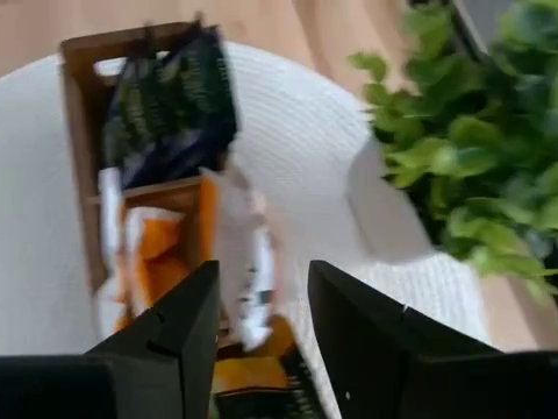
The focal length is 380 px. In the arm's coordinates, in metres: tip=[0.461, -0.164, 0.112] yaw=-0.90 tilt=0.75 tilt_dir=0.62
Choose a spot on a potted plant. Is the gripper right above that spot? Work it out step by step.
Potted plant: at (487, 132)
Where the gripper would land: (263, 291)
Offset right in the picture ≈ 0.060 m
Offset up in the picture ≈ 0.038 m
Picture right, in the arm's axes = (cos(yaw), sin(yaw)) = (cos(-0.90), sin(-0.90)) = (0.622, -0.783)
Picture up, in the arm's axes = (-sin(yaw), cos(yaw)) = (0.783, 0.622)
Move = offset right × picture right + offset up × picture up = 0.060 × (0.622, -0.783) + 0.038 × (0.783, 0.622) = (0.067, -0.023) m
Goal = tip + move = (0.461, -0.164) + (0.067, -0.023) = (0.528, -0.187) m
Length of the move = √(0.067² + (-0.023)²) = 0.071 m
Lined up (within 0.02 m)? 0.071 ≥ 0.02, so no
